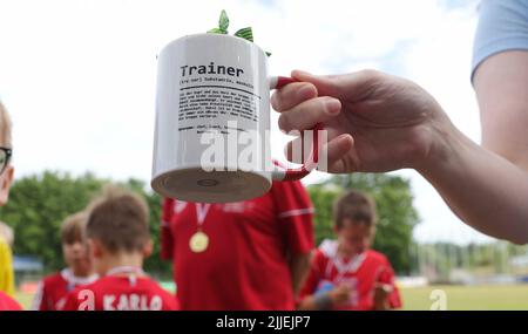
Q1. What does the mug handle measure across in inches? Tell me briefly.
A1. That'd be about 1.2 inches.

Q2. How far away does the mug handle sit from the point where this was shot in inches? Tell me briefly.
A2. The depth is 20.7 inches.

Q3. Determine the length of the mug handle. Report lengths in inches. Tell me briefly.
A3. 2.6 inches, roughly.

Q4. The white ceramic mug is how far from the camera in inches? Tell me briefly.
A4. Its depth is about 19.1 inches.

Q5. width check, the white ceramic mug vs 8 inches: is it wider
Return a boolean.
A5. false

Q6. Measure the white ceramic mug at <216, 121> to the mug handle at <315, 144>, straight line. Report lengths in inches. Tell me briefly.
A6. About 3.0 inches, straight-line.

